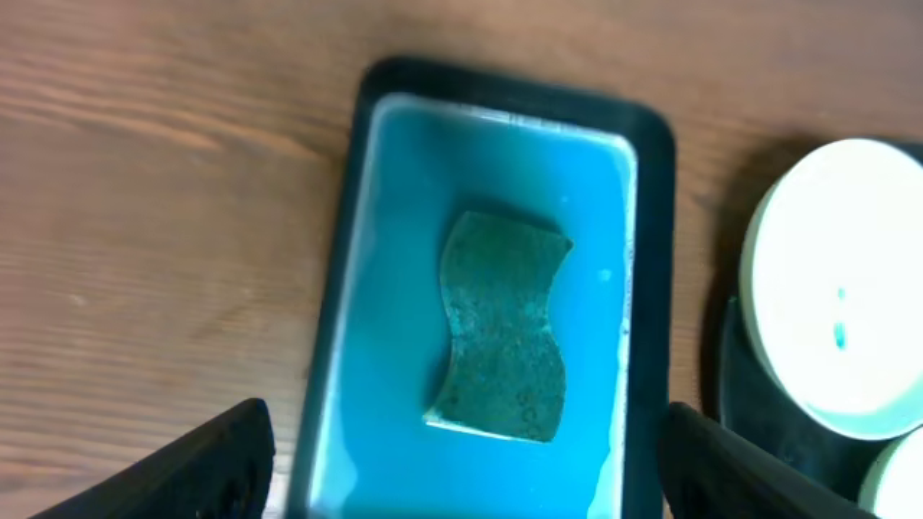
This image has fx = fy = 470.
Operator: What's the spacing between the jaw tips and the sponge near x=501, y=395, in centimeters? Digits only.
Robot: 15.8
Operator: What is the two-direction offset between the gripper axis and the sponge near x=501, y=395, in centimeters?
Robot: 2.0 right and 10.1 down
